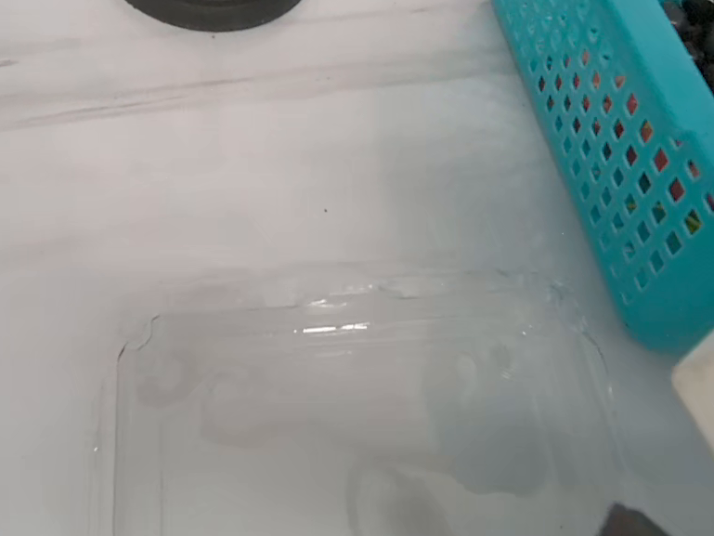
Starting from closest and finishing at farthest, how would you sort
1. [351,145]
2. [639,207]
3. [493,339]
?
[639,207] < [493,339] < [351,145]

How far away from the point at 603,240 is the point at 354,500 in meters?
0.132

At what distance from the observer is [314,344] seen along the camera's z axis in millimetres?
231

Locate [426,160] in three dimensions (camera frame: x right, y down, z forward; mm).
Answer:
(29, -46, 274)

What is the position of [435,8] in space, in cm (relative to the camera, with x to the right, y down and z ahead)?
(4.0, -12.6, 31.5)

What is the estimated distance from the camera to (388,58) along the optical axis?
29.5 cm

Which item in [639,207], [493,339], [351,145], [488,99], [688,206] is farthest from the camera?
[488,99]

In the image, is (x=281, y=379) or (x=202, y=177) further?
(x=202, y=177)

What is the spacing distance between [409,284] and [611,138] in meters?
0.088

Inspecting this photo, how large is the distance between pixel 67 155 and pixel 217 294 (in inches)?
3.28

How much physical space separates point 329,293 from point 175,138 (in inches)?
3.51

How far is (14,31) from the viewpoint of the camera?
258 millimetres

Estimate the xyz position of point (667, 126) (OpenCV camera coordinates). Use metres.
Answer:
(0.082, -0.036, 0.172)

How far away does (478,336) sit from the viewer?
0.246 m

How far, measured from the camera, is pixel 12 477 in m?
0.192

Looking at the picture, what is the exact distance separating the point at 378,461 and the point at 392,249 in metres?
0.076

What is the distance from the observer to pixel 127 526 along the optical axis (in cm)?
19.4

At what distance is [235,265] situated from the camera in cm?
23.6

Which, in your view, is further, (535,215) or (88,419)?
(535,215)

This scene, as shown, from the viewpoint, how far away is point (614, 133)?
226 millimetres

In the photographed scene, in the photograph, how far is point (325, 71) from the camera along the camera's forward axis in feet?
0.933

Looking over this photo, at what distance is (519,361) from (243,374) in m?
0.103

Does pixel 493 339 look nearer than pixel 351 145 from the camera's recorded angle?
Yes
